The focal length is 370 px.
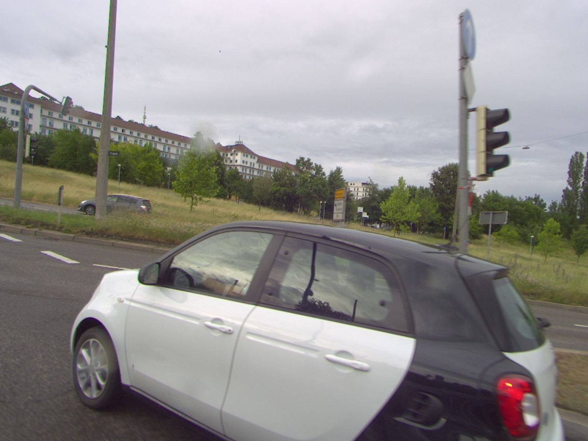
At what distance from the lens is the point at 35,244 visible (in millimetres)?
10228

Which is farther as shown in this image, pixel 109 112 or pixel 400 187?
pixel 400 187

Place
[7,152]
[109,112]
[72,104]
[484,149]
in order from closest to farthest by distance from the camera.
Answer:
[484,149], [109,112], [72,104], [7,152]

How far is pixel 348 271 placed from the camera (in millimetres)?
2220

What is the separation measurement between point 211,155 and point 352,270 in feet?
115

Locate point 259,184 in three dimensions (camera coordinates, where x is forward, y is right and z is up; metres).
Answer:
(55.80, -5.05, 5.09)

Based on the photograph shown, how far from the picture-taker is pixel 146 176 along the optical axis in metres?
77.6

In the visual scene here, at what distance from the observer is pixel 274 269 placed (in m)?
3.68

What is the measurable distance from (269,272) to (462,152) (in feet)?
9.33

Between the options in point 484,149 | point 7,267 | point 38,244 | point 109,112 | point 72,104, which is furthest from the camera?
point 72,104

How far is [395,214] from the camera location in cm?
3965

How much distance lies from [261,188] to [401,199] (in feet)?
79.6

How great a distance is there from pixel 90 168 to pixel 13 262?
278ft

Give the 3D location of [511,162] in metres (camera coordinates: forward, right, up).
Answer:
(4.35, 2.62, 0.67)

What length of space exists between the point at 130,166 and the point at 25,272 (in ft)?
209

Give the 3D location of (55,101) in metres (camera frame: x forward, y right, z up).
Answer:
(20.57, -12.52, 6.05)

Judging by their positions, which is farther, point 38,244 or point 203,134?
point 203,134

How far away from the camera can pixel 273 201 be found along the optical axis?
75.0 metres

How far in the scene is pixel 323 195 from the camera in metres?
72.3

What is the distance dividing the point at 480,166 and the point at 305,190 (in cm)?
6724

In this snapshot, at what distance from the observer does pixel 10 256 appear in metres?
8.36

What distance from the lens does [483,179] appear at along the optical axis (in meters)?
4.46

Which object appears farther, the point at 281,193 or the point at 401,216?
the point at 281,193
